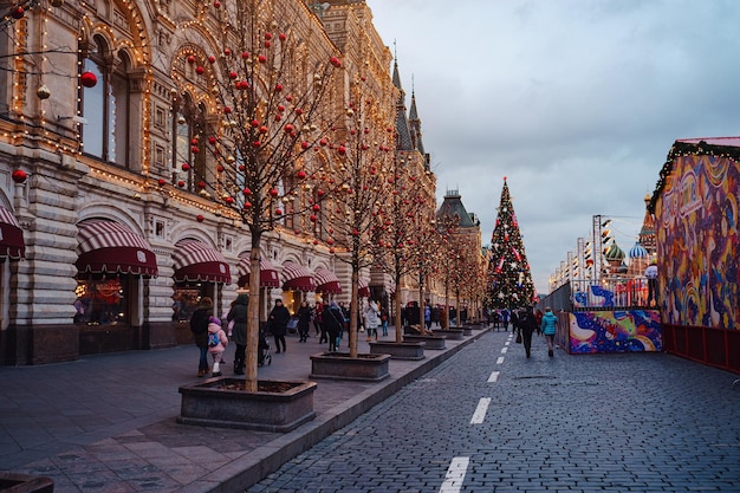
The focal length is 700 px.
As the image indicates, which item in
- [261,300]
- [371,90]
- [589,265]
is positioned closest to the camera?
[261,300]

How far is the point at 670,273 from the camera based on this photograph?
22500mm

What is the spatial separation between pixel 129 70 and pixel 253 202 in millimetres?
14838

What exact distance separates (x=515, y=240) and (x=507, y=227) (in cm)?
154

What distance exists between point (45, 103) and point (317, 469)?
1369 cm

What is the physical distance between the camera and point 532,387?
14.0 m

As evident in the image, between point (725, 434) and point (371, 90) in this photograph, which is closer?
point (725, 434)

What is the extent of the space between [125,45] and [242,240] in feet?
33.6

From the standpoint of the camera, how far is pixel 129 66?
22469 mm

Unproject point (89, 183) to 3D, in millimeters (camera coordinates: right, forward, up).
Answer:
(-7768, 19250, 1734)

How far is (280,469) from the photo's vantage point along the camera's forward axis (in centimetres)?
712

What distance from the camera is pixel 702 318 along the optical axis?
19.0 meters

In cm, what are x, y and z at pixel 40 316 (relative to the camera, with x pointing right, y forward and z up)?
(-782, 1652, -166)

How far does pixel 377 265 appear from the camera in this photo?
2208cm

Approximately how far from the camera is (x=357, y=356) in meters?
14.2

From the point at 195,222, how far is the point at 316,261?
1621 centimetres

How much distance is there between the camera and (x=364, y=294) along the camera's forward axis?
148ft

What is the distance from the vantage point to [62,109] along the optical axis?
1778cm

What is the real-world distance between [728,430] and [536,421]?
2402 millimetres

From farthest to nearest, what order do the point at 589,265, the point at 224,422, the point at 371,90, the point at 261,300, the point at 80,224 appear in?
the point at 589,265 → the point at 371,90 → the point at 261,300 → the point at 80,224 → the point at 224,422

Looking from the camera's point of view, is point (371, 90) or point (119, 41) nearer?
point (119, 41)

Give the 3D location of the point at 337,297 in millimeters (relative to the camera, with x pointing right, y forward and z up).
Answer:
(-2116, 45281, -3308)

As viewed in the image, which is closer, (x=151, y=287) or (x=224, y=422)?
(x=224, y=422)
